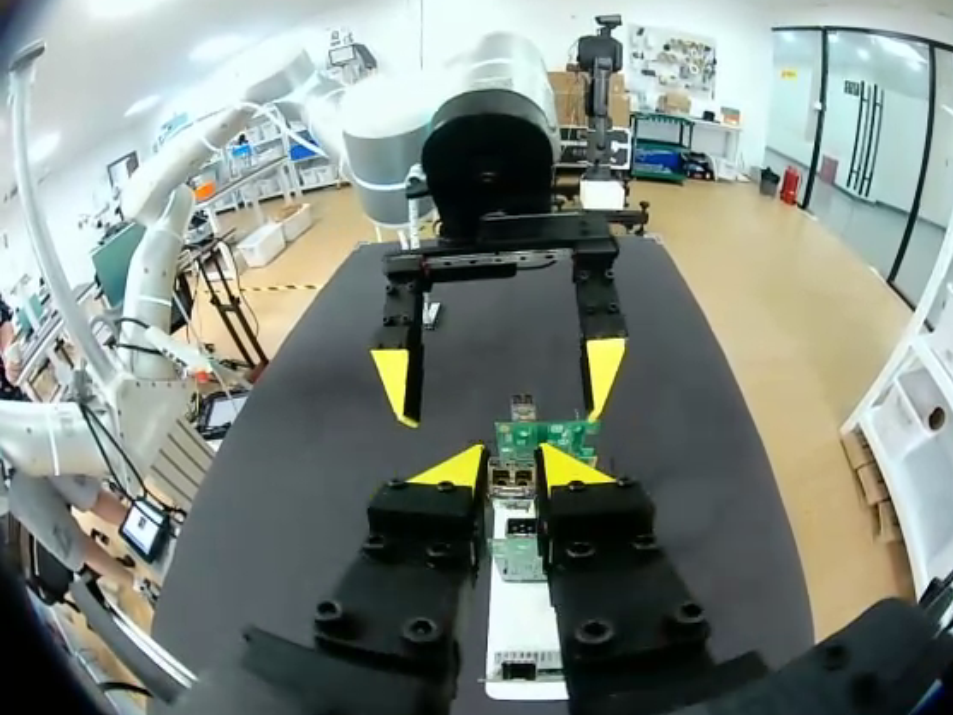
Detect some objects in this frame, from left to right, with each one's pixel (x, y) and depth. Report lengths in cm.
white plastic bin: [267, 242]; 240.9 cm
white plastic bin: [298, 219]; 274.9 cm
cardboard box: [674, 103]; 318.0 cm
black trash can: [769, 180]; 321.7 cm
red fire extinguisher: [789, 185]; 305.5 cm

